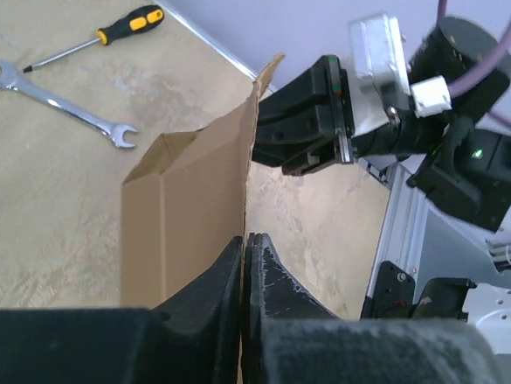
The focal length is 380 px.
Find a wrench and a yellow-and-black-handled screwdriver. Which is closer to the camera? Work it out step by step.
Wrench: pixel (10, 80), depth ≈ 40.1 cm
Yellow-and-black-handled screwdriver: pixel (144, 18), depth ≈ 49.7 cm
Compare the depths: 40.1 < 49.7
Closer: wrench
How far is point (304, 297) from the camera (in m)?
0.09
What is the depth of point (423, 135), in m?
0.30
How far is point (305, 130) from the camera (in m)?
0.27
